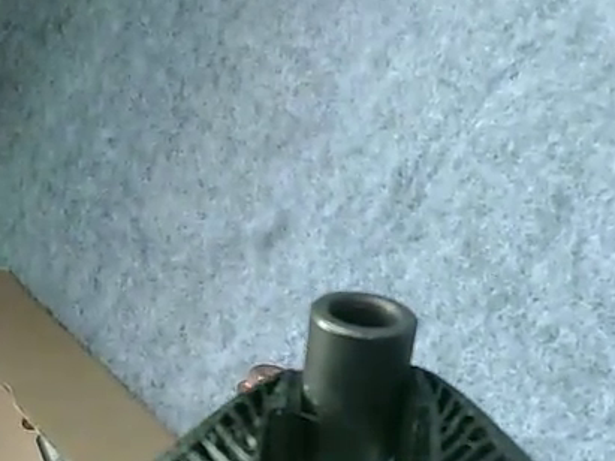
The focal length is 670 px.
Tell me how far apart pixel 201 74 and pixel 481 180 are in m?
0.130

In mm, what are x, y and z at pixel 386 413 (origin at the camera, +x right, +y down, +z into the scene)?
(13, 31, 113)

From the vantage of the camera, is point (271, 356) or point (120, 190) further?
point (120, 190)

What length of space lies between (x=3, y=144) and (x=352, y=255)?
210 mm

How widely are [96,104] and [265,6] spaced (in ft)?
0.314

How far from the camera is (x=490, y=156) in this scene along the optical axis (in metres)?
0.201

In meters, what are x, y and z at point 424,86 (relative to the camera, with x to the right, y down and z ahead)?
(0.038, -0.047, 0.218)

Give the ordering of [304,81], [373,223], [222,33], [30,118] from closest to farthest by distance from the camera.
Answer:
[373,223], [304,81], [222,33], [30,118]

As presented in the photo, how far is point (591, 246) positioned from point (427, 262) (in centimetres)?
5.0

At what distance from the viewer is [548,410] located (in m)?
0.179

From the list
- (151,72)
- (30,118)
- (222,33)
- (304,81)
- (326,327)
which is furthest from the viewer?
(30,118)

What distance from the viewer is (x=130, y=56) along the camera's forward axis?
0.305 meters

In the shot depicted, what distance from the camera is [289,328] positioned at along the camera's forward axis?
0.234 metres

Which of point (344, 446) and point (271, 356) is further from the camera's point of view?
point (271, 356)

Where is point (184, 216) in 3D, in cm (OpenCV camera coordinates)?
(-4.7, -0.5, 27.2)

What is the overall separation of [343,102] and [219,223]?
0.218 ft

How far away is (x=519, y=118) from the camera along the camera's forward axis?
0.647 feet

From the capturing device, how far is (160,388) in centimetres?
26.5

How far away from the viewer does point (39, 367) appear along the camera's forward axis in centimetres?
26.2

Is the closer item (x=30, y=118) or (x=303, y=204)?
(x=303, y=204)

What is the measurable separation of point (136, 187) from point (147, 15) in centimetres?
7.5

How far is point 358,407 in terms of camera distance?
11.1 centimetres

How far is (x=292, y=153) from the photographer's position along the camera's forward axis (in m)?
0.245
